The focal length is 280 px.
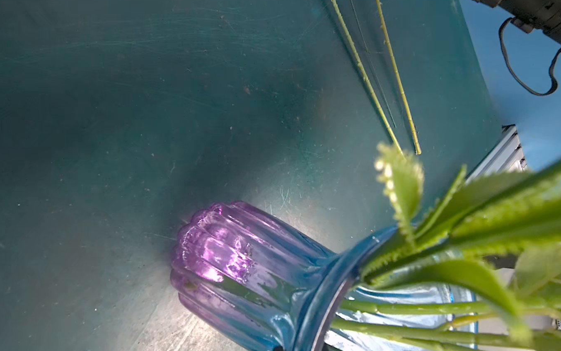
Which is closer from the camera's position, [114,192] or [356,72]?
[114,192]

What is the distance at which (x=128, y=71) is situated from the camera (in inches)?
10.27

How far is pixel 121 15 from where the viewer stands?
26.1 centimetres

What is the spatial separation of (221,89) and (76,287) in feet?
0.682

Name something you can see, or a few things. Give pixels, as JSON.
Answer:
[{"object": "vase", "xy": [224, 260]}]

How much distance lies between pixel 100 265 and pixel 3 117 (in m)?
0.125

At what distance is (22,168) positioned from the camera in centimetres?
22.6

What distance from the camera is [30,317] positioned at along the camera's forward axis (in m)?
0.223

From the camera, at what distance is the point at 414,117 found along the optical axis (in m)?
0.428

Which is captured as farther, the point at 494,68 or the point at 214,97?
the point at 494,68

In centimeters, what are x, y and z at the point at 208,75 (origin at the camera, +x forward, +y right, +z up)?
(29.2, -7.2, 9.4)

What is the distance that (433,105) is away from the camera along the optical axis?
0.451 meters

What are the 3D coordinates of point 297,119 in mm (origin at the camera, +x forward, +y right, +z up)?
(335, 21, 61)

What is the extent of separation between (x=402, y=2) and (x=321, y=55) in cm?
18.7

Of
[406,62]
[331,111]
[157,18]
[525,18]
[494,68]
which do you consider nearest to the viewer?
[525,18]

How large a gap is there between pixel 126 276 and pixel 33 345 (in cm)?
7.4

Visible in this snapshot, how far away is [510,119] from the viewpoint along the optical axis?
1.754 feet

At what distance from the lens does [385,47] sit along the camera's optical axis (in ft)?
1.334
